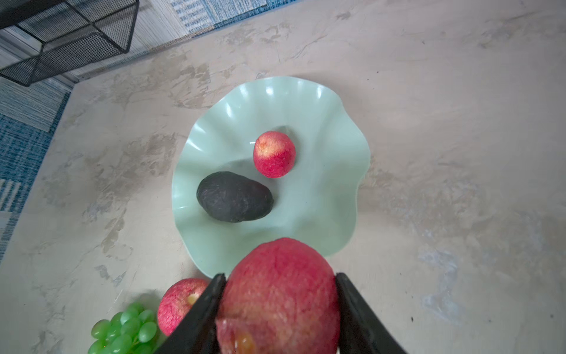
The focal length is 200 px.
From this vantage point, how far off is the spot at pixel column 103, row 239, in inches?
Estimated at 14 in.
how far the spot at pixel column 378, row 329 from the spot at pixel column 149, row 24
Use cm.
They're about 63 cm apart.
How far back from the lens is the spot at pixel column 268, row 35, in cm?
Roughly 37 cm from the viewpoint.
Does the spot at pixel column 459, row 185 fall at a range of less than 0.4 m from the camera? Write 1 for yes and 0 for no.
1
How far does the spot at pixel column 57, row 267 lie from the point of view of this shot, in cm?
Its depth is about 36 cm.
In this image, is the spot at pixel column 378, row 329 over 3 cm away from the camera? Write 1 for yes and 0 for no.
1
